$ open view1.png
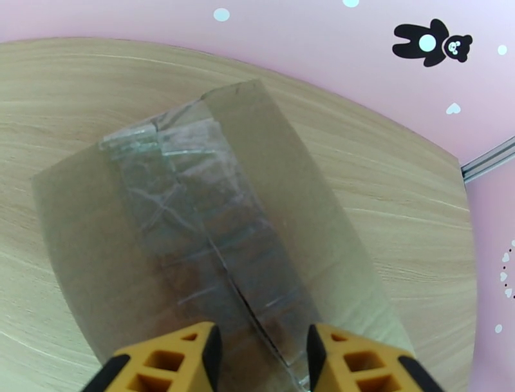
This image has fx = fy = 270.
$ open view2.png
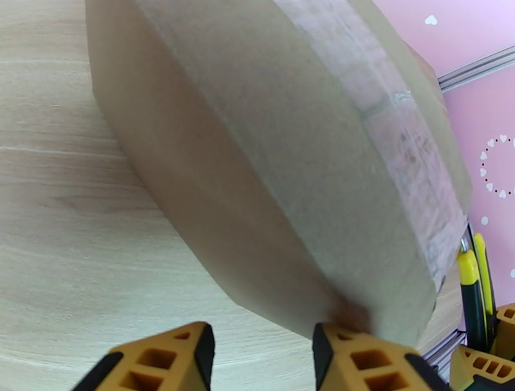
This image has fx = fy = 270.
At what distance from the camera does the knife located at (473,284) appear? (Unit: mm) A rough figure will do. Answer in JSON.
{"value_mm": 111}

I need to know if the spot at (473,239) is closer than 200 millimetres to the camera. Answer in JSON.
{"value": true}

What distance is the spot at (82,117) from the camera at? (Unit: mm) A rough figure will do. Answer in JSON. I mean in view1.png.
{"value_mm": 257}

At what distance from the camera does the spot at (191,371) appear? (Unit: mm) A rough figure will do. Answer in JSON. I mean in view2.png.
{"value_mm": 61}

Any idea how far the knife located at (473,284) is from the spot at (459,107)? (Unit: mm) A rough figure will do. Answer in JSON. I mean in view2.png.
{"value_mm": 746}

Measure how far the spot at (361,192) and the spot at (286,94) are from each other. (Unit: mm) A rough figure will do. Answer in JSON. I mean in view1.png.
{"value_mm": 180}

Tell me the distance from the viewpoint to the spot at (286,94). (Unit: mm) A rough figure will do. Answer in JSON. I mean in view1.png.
{"value_mm": 378}

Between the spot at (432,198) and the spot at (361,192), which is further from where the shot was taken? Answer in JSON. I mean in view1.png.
{"value": "spot at (432,198)"}

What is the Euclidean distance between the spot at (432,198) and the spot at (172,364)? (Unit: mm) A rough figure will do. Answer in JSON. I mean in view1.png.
{"value_mm": 516}

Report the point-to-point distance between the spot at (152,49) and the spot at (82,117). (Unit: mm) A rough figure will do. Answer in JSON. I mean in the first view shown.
{"value_mm": 149}

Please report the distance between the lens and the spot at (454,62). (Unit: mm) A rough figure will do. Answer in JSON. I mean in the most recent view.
{"value_mm": 537}

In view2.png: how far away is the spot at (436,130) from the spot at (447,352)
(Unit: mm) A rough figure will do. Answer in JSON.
{"value_mm": 584}

